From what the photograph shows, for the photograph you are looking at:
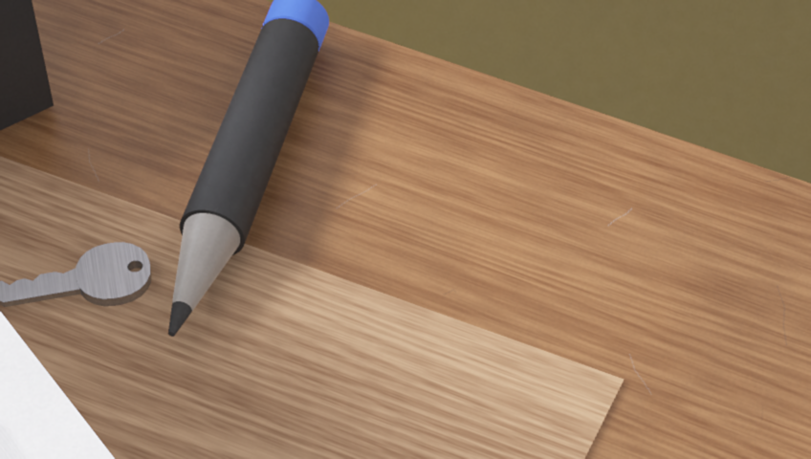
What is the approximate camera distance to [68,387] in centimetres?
44.5

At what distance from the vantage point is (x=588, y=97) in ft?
4.716

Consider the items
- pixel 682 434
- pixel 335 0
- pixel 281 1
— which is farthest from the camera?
pixel 335 0

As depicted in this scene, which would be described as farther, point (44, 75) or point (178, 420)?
point (44, 75)

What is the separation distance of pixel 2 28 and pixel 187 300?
0.308 ft

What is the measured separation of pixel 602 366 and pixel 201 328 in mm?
100

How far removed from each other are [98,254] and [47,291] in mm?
16

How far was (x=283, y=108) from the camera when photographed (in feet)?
1.609

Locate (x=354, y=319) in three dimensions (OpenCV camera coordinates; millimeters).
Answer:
(-13, 23, 458)

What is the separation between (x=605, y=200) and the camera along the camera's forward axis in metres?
0.486

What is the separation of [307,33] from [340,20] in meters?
1.000

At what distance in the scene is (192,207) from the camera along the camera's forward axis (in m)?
0.463

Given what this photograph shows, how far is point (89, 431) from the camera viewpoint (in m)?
0.288

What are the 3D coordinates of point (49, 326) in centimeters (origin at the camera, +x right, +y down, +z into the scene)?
(-8.9, 2.4, 45.8)

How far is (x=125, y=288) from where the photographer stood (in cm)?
46.2

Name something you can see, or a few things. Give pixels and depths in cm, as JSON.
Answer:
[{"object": "key", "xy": [89, 278], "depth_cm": 46.4}]

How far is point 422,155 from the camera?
498mm
